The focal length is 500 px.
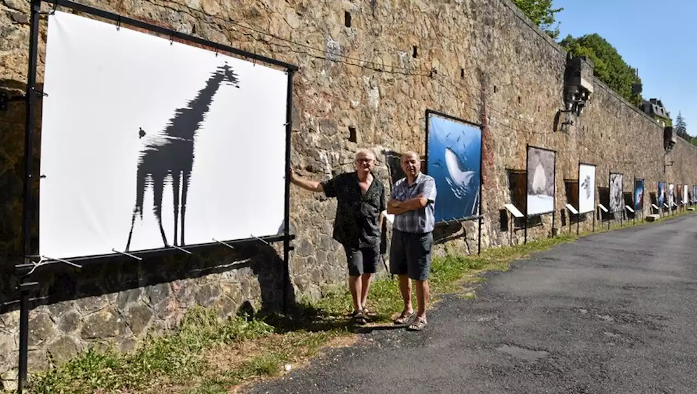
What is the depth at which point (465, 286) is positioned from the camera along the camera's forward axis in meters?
6.93

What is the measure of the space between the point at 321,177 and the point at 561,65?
1242 centimetres

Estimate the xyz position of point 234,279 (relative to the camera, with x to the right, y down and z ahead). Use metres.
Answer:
(-1.09, 0.79, 4.81)

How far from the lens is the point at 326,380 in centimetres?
355

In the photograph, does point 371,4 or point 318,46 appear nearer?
point 318,46

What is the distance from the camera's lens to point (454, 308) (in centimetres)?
565

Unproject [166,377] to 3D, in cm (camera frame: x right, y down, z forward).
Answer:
(-126, 125, 349)

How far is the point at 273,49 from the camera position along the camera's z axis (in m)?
5.32

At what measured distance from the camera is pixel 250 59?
4887 millimetres

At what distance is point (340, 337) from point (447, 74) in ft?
20.2

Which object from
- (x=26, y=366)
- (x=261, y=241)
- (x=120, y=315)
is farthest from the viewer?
(x=261, y=241)

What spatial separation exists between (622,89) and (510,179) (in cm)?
4165

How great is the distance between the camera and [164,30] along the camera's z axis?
3.93m

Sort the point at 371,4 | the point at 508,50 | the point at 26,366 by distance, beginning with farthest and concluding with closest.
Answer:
1. the point at 508,50
2. the point at 371,4
3. the point at 26,366

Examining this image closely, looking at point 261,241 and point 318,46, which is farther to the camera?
point 318,46

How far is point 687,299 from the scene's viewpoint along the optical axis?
6293 millimetres

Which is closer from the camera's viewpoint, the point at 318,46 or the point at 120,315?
the point at 120,315

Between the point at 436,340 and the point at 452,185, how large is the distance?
15.3 ft

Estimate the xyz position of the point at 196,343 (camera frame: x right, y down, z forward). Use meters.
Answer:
(-1.24, 1.20, 4.12)

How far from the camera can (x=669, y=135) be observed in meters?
31.9

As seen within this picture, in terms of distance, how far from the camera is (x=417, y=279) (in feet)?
15.4

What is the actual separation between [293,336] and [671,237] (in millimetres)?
15092

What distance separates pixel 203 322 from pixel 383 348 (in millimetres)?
1593
